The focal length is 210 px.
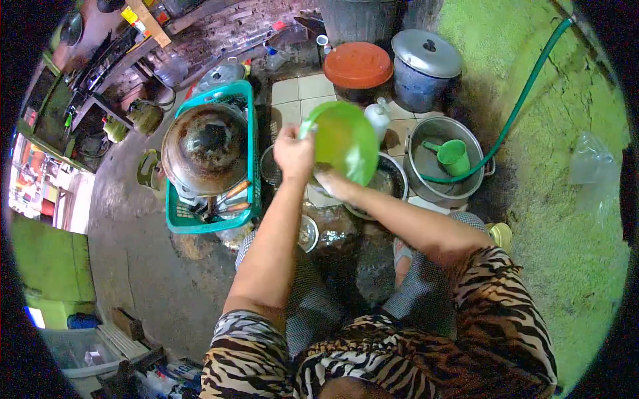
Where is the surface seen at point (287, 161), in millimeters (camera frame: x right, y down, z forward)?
(-67, -62, 369)

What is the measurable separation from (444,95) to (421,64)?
187mm

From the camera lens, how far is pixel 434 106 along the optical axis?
805 millimetres

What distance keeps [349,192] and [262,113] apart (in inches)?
34.72

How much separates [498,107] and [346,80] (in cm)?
67.9

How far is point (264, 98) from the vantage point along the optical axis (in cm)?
104.8

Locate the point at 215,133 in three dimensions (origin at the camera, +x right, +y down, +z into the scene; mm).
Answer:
(-377, -212, 615)

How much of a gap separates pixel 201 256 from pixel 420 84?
51.54 inches

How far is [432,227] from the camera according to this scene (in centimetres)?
32.3

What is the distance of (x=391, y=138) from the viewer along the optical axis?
3.061 ft

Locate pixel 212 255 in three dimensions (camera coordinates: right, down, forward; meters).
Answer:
(-0.546, 0.298, 0.864)

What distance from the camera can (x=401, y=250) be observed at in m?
0.704

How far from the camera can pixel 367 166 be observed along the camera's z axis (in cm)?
52.8

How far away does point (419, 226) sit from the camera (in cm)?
33.5

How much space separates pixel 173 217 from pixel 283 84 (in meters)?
0.912

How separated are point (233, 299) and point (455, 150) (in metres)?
0.893

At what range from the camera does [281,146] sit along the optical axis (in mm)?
380

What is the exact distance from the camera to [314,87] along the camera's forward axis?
1.046 meters
